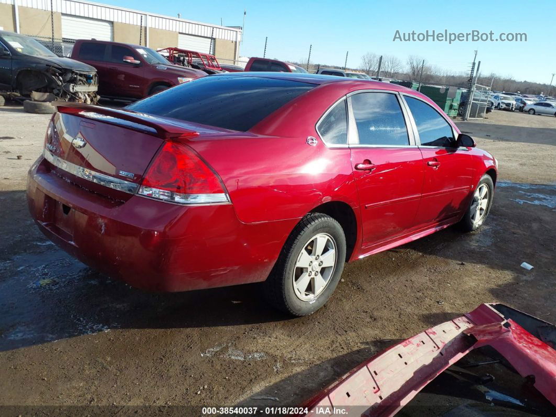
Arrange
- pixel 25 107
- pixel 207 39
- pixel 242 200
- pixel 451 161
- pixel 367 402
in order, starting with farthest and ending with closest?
pixel 207 39, pixel 25 107, pixel 451 161, pixel 242 200, pixel 367 402

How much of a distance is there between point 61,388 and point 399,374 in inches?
66.6

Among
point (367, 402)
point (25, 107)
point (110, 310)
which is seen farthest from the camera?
point (25, 107)

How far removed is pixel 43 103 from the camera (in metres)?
11.0

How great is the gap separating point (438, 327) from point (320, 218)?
3.19 feet

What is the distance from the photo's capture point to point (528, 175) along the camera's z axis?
9531mm

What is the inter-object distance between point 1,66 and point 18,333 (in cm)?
1105

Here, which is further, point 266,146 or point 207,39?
point 207,39

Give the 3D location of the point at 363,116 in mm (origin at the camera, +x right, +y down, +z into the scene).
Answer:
(654, -705, 3490)

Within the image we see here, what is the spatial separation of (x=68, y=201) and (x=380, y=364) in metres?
1.96

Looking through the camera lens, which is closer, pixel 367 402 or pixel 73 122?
pixel 367 402

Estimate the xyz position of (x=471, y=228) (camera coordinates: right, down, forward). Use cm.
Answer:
(224, 23, 529)

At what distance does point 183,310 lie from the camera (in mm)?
3127

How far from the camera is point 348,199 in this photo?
3193 millimetres

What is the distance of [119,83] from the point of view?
1333 centimetres

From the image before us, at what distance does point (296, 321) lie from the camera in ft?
10.2

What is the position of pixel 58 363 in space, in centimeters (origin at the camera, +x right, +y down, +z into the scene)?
(-118, 83, 246)

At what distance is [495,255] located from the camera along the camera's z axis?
4762 mm

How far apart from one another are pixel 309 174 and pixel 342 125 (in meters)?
0.59

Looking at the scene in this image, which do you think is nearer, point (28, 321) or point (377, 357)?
point (377, 357)

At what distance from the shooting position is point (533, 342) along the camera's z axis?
104 inches

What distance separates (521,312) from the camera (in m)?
3.05

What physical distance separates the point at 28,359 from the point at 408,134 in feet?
10.5
